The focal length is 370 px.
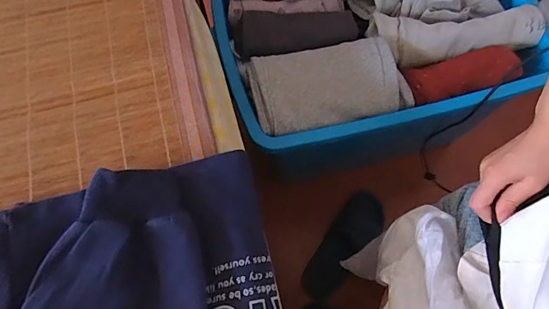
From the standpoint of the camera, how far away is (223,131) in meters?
0.456

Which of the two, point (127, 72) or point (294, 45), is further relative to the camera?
point (294, 45)

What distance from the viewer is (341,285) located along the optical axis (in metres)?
0.824

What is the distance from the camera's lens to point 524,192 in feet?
1.225

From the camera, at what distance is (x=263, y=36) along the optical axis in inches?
25.26

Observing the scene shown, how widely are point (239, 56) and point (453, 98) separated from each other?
1.254 feet

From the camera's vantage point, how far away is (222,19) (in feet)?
2.269

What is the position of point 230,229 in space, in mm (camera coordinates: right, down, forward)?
(-45, 78, 384)

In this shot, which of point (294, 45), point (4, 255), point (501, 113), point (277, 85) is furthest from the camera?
point (501, 113)

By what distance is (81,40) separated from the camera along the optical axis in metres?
0.485

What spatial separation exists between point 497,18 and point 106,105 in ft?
2.218

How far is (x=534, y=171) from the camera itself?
36.7 centimetres

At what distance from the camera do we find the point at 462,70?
0.624m

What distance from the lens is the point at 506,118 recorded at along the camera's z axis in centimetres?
82.7

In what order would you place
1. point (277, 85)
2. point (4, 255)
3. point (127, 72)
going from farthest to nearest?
point (277, 85)
point (127, 72)
point (4, 255)

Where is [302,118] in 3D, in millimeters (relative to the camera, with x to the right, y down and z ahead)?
(46, -59, 593)

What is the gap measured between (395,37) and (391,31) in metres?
0.015

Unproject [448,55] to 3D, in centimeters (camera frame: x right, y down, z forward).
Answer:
(31.9, -18.1, 65.4)

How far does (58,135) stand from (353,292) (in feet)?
2.171

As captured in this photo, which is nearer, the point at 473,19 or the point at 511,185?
the point at 511,185

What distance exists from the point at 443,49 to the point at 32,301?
689 millimetres

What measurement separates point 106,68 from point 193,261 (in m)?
0.270
